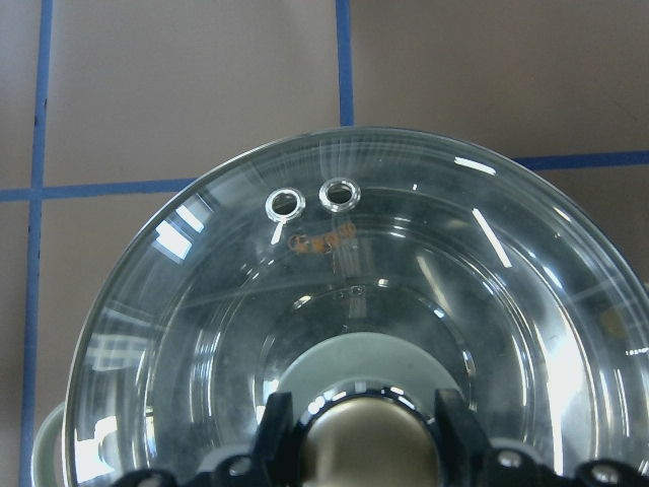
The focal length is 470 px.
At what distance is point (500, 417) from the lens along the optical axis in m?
0.21

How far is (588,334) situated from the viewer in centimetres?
18.8

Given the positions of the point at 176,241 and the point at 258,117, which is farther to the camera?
the point at 258,117

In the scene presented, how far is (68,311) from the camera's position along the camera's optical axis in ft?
1.13

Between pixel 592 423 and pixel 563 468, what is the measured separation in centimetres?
2.3

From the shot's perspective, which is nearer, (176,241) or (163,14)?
(176,241)

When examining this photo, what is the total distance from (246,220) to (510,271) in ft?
0.38

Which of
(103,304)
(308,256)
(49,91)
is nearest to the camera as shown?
(103,304)

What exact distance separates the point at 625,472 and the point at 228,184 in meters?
0.17

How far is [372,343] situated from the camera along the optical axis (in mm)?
161

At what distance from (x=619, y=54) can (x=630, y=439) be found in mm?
278

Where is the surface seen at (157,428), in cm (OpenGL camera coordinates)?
(-7.3, -8.0, -19.8)

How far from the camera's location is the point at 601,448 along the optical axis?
0.19 metres

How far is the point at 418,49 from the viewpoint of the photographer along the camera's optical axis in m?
0.35

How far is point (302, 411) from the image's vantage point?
0.14m

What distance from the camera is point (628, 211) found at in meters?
0.32

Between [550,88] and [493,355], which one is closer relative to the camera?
[493,355]

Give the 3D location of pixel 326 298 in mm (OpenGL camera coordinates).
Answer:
(-2, -27, -216)

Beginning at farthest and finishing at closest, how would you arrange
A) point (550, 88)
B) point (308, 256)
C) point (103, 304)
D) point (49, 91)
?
point (49, 91) → point (550, 88) → point (308, 256) → point (103, 304)

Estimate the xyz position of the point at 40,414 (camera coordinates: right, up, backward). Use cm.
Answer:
(-21.0, -12.6, -33.7)

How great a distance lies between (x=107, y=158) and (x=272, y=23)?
16.3 cm

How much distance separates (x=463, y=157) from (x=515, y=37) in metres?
0.20

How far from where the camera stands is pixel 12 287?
1.152ft
